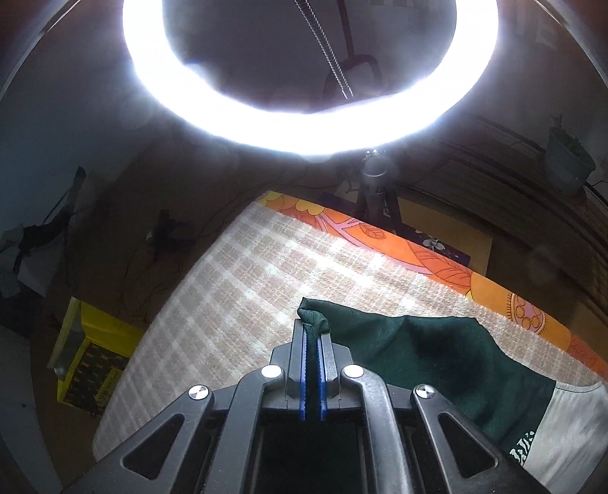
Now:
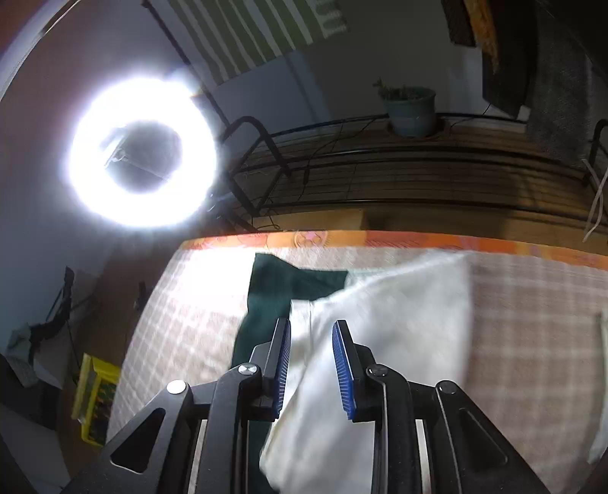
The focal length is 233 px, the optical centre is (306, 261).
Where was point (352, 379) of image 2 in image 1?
on the gripper
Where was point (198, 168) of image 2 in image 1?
[431, 97]
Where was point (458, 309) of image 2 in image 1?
out of view
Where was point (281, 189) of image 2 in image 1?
hidden
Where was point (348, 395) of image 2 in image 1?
on the gripper
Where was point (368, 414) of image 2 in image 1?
on the gripper
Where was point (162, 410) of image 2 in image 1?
on the gripper
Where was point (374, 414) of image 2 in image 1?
on the gripper
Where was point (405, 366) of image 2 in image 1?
out of view
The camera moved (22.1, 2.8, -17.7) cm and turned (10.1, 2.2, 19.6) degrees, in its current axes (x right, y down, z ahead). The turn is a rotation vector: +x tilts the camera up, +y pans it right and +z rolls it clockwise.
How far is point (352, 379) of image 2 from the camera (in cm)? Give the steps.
In image 1: it moves with the camera, so can't triangulate
Estimated depth ≈ 7.4 cm
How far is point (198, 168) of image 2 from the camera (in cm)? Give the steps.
In image 1: (431, 97)
Lens distortion: too large to triangulate
Estimated depth ≈ 32.5 cm
